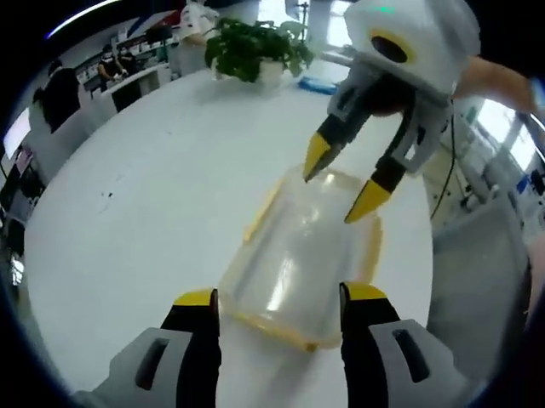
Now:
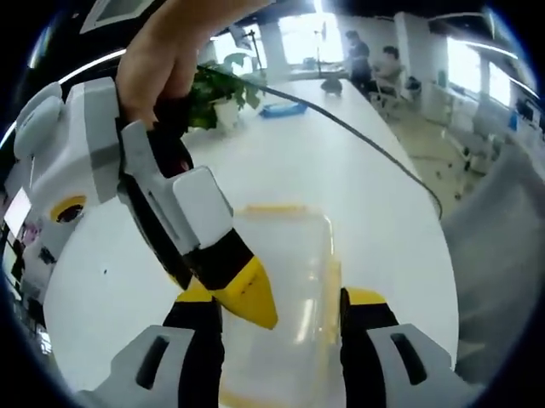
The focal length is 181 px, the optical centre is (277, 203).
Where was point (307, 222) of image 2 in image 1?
[332, 194]
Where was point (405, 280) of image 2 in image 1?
[398, 266]
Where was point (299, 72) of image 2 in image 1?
[335, 55]
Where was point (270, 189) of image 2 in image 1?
[302, 155]
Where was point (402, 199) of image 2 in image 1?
[408, 203]
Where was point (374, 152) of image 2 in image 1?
hidden
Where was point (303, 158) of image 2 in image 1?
hidden
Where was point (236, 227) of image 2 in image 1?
[267, 179]
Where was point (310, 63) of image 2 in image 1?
[348, 50]
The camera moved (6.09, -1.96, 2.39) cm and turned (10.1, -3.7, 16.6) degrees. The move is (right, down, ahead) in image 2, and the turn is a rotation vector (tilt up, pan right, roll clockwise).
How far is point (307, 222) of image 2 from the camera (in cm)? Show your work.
Match in image 1: (332, 194)
Lens distortion: small
Without the rotation = (332, 194) rotated by (-10.1, 3.7, -16.6) degrees = (344, 208)
Shift in x = 344 - 307 = 37 px
Pixels from centre = 344 - 277 = 67 px
Depth = (focal length * move right - pixels from centre * move ahead) / shift = (181 * 6.09 - 67 * 2.39) / 37 = (1102.29 - 160.13) / 37 = 942.16 / 37 = 25.5 cm
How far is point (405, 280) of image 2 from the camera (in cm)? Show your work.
Match in image 1: (398, 266)
Lens distortion: too large to triangulate
Estimated depth ~ 15.6 cm
